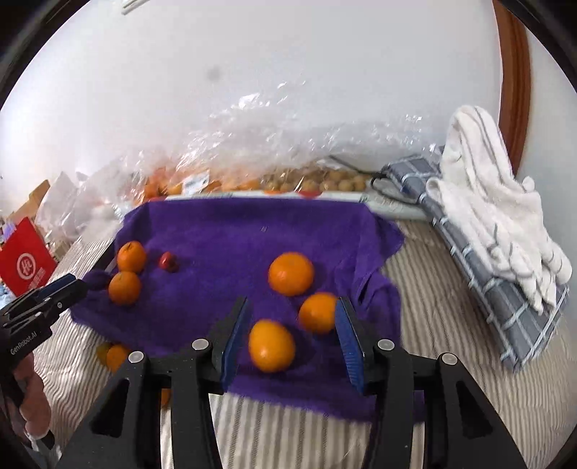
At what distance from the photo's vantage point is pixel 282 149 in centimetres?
31.5

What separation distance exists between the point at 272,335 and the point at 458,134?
35.8 cm

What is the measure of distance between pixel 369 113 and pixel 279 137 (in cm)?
14.7

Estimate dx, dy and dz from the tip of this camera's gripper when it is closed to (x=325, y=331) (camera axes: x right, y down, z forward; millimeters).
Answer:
(23, 28, 28)

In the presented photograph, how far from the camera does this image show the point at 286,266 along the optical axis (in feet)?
0.618

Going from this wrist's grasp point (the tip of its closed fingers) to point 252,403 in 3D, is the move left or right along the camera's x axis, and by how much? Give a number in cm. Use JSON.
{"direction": "left", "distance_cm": 3.1}

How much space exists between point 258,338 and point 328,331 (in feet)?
0.173

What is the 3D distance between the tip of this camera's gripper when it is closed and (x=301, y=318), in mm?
41

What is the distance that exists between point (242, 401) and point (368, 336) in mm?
119

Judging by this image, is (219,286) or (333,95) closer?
(219,286)

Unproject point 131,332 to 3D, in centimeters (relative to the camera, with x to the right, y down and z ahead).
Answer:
(-16.2, 8.7, 16.8)

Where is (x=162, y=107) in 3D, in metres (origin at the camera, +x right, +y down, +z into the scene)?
(-0.273, -0.290, 0.341)

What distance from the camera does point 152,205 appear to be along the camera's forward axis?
0.959ft

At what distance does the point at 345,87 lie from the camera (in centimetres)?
27.7

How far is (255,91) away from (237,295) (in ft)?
1.089

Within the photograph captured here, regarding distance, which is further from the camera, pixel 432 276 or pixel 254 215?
pixel 254 215

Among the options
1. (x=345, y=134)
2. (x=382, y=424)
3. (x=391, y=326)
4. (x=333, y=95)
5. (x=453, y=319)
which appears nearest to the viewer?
(x=382, y=424)

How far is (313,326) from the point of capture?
15.8cm

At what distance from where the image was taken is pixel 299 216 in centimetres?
26.0

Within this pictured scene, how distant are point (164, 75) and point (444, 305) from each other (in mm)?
585

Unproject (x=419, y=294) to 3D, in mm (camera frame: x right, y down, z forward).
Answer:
(126, 48, 192)

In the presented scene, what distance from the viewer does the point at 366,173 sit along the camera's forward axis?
326mm

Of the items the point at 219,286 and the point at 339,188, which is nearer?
the point at 219,286

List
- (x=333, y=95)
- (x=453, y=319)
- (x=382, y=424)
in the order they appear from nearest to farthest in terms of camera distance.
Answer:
(x=382, y=424)
(x=453, y=319)
(x=333, y=95)

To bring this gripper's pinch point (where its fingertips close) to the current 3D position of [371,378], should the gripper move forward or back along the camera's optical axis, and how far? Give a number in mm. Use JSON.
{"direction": "back", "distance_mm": 65}

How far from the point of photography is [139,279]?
22.0 cm

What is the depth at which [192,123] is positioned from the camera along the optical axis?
1.162ft
